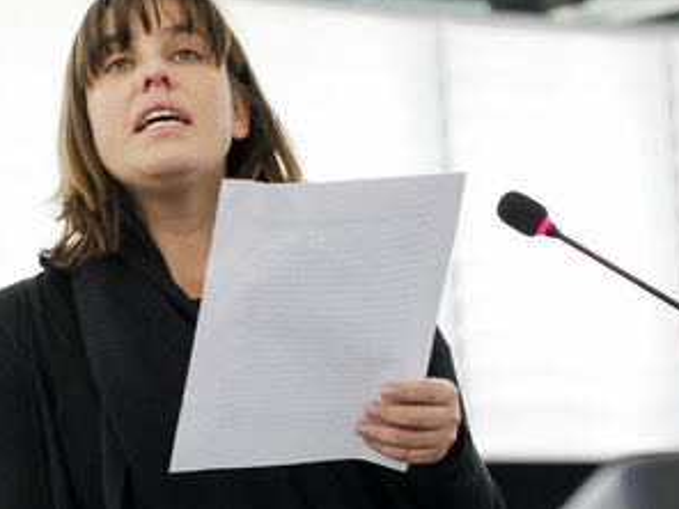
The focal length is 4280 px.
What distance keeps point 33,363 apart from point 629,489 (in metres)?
1.89

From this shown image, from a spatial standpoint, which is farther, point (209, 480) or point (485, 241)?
point (485, 241)

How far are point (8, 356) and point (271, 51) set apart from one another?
313 inches

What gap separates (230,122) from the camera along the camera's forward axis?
3.83 meters

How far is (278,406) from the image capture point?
304 cm

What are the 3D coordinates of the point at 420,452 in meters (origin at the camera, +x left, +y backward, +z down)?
(-0.06, -3.15, 0.15)

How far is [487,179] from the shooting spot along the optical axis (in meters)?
11.7

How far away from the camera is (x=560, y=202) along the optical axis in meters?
11.9

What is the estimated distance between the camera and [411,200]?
3040mm

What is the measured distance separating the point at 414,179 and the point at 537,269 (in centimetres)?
863

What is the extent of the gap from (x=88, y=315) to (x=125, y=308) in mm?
34

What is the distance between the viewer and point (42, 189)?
10.6m

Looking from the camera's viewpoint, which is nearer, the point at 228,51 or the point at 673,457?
the point at 673,457

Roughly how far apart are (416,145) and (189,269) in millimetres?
8074

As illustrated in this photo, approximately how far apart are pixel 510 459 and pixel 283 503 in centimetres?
802

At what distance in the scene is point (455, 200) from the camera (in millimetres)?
3063

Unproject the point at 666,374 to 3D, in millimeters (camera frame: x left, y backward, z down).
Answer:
(-904, -11898, 333)

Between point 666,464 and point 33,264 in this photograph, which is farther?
point 33,264

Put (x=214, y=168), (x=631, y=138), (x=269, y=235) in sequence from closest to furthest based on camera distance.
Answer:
(x=269, y=235) → (x=214, y=168) → (x=631, y=138)

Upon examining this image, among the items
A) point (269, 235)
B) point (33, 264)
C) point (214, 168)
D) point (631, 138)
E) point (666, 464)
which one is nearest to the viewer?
point (666, 464)

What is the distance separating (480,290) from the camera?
11463 mm

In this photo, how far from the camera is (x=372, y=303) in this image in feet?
10.1

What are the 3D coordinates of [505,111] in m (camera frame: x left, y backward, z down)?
(-0.46, -11.97, -0.40)
